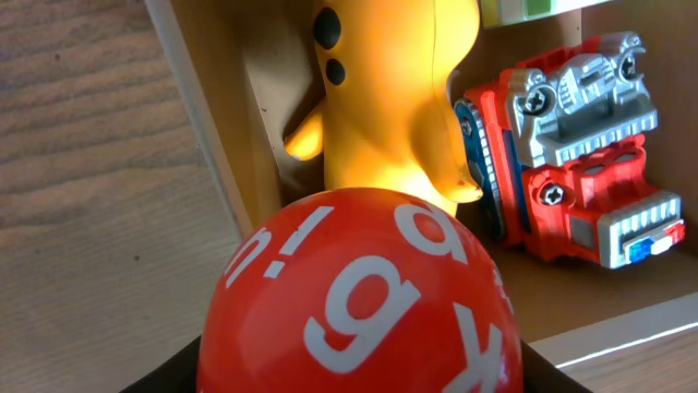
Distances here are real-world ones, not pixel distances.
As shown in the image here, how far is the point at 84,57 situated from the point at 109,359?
0.179 metres

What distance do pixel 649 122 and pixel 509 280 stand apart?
0.284ft

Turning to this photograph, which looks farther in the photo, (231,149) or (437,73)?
(437,73)

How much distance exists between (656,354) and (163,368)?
1.222 feet

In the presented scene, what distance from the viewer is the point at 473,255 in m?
0.069

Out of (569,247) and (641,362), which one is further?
(641,362)

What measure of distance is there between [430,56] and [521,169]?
7.1cm

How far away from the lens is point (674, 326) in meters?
0.132

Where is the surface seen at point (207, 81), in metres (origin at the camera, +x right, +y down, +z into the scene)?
(-0.039, -0.031, 0.095)

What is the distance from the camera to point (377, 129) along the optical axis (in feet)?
0.431

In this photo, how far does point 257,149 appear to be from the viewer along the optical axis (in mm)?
146

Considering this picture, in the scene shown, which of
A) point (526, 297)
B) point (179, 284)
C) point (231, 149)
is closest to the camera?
point (231, 149)

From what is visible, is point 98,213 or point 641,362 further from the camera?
point 641,362

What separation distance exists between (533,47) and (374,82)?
0.379 feet

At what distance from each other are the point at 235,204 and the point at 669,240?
161 millimetres

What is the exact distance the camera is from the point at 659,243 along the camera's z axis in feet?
0.446

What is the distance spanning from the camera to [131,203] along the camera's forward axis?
0.628 feet

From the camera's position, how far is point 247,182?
110mm

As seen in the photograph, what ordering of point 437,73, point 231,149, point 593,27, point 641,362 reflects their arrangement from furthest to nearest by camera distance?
point 641,362 → point 593,27 → point 437,73 → point 231,149

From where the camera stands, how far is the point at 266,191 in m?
0.143

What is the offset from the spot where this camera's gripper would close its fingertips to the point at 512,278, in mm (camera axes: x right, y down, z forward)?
(78, 6, 75)

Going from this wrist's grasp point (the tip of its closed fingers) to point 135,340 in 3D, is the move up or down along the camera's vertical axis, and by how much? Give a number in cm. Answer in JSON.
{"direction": "down", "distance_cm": 5.5}

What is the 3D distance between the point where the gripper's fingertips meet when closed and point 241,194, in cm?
4.6

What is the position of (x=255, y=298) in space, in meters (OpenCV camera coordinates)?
(-0.017, 0.017, 0.061)

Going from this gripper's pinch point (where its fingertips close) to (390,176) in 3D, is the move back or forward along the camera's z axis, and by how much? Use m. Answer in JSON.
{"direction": "forward", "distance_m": 0.041}

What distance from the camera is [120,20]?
164 mm

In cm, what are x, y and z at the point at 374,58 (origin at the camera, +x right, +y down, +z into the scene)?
(0.8, -4.7, 12.1)
